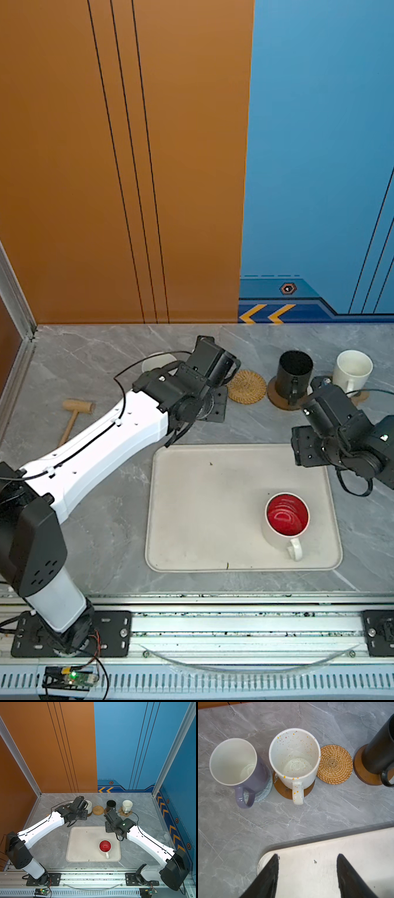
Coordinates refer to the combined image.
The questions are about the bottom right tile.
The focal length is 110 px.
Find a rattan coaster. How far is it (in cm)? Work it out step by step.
Position in the image: (335, 764)
Endpoints: (332, 784), (338, 745)
Span in pixels = √((338 - 332)² + (784 - 745)²) = 39 px
True span ≈ 10.6 cm
Depth = focal length · true span / span in pixels = 110 · 10.6 / 39 = 29.9 cm
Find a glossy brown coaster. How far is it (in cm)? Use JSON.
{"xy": [280, 788], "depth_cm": 27.7}
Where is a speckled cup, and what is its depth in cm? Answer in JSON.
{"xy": [294, 757], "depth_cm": 27.7}
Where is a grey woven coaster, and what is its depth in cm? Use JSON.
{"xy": [264, 793], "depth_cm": 27.9}
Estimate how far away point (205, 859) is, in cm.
25.7
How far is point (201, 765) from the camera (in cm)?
29.8
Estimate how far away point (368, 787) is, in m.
0.291
